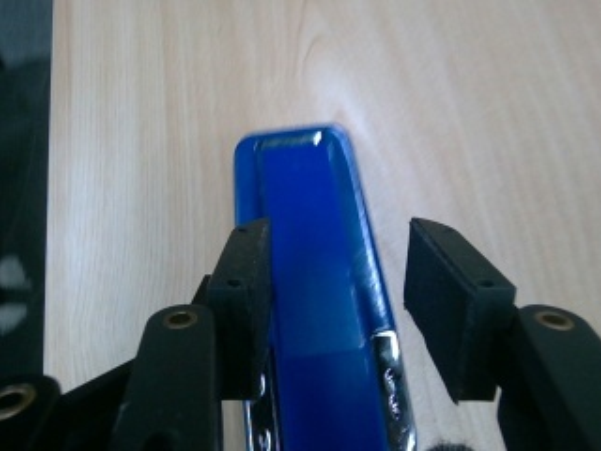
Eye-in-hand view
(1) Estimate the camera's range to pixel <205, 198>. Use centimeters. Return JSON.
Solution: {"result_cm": 17.1}
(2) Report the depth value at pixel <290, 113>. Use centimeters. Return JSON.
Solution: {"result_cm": 18.2}
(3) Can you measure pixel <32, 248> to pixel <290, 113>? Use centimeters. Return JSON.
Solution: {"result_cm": 17.4}
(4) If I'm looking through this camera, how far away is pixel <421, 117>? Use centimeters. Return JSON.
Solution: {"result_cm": 18.1}
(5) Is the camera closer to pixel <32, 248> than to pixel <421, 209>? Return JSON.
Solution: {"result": false}
